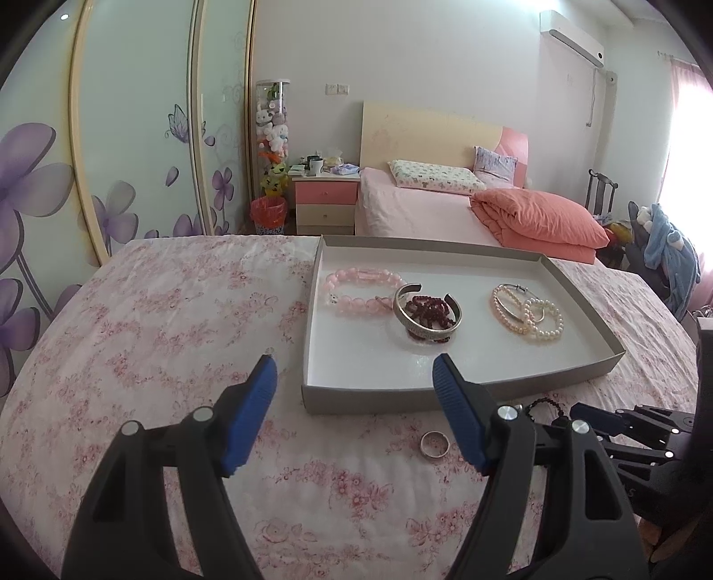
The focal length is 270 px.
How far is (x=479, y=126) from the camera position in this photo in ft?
5.75

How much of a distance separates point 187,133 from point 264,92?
839 mm

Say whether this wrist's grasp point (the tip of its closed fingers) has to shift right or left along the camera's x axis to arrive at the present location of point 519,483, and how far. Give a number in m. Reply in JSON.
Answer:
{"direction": "right", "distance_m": 0.040}

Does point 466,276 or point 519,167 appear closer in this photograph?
point 466,276

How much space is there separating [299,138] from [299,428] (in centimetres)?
214.7

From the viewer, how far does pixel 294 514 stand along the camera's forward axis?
116 millimetres

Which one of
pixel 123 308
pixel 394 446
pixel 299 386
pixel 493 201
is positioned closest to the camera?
pixel 394 446

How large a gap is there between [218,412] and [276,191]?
2049 millimetres

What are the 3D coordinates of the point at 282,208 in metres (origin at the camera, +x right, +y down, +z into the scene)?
(-0.502, -0.572, 1.793)

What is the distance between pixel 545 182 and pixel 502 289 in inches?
105.50

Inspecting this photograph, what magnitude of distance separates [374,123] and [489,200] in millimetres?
1062

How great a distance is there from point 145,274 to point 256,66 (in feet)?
6.86

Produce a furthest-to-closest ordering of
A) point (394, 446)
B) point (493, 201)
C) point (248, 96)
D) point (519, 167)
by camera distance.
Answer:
1. point (519, 167)
2. point (248, 96)
3. point (493, 201)
4. point (394, 446)

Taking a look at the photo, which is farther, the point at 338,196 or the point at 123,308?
the point at 338,196

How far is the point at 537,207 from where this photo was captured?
1.02 meters

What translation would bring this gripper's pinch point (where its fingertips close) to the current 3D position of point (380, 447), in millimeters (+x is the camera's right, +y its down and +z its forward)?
(17, 67, 27)

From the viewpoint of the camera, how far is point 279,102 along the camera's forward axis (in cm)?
151.6

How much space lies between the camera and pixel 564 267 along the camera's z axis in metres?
0.39

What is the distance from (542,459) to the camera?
56 mm

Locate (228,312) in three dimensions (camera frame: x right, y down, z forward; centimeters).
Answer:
(-12.4, 2.1, 24.8)

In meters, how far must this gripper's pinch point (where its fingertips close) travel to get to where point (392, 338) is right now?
0.11

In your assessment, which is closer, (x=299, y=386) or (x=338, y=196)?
(x=299, y=386)

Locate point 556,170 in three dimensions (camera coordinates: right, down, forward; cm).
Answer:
(201.4, -120.9, 198.6)

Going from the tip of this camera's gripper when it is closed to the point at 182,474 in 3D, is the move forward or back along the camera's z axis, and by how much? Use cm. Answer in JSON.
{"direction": "back", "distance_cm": 8.7}

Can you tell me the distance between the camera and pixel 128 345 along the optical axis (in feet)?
0.64

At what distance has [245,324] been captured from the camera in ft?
0.78

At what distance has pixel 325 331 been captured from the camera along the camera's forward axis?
0.780 feet
